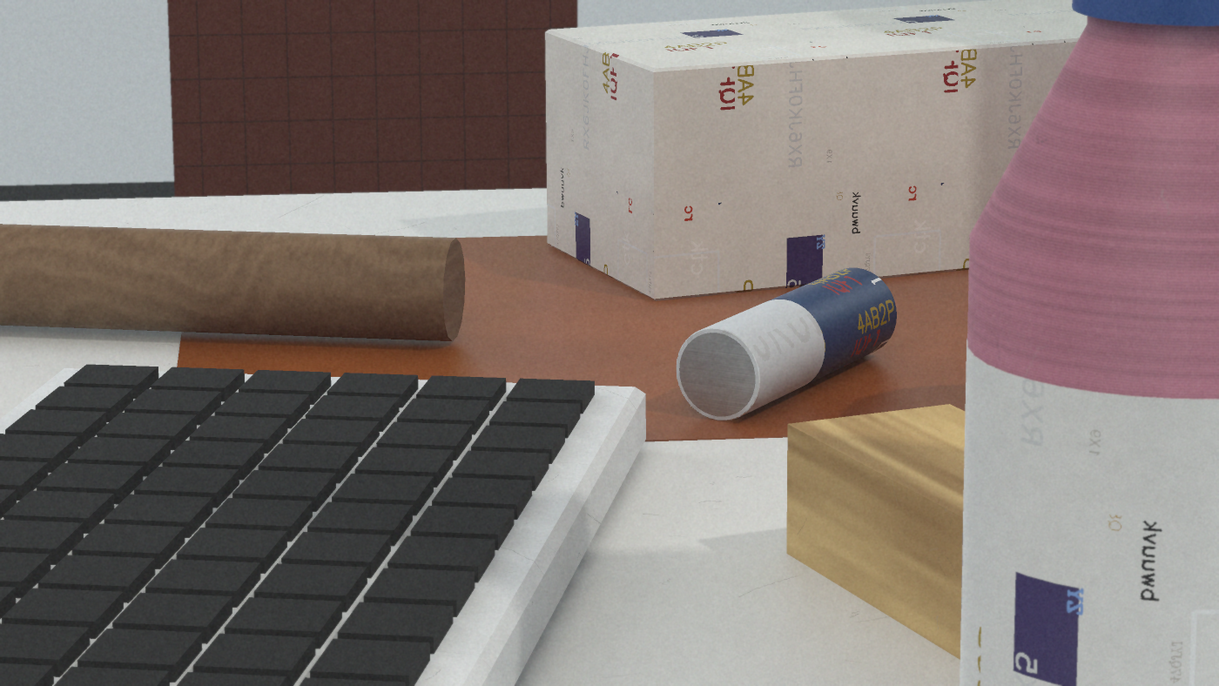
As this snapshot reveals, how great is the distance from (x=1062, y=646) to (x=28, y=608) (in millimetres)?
200

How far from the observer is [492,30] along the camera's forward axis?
235.0 centimetres

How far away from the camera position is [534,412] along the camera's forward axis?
678 mm

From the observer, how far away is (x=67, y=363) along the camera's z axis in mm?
789

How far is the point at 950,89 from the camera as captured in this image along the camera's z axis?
0.865 meters

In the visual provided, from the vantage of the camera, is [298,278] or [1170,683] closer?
[1170,683]

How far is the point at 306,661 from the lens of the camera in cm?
53.6

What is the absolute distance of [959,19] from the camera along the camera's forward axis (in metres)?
0.911

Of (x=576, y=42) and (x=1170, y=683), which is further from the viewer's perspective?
(x=576, y=42)

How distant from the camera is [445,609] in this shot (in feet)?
1.819

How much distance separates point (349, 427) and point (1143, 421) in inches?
10.85

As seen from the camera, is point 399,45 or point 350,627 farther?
point 399,45

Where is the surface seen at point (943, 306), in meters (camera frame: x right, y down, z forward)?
(0.084, -0.009, 0.839)

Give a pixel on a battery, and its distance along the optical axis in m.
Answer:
(784, 343), 0.737 m

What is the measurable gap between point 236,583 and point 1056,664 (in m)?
0.184

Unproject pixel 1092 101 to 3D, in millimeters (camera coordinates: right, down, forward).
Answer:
(62, -31, 425)

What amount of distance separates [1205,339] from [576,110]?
18.88 inches

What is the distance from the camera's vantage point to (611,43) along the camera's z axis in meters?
0.872
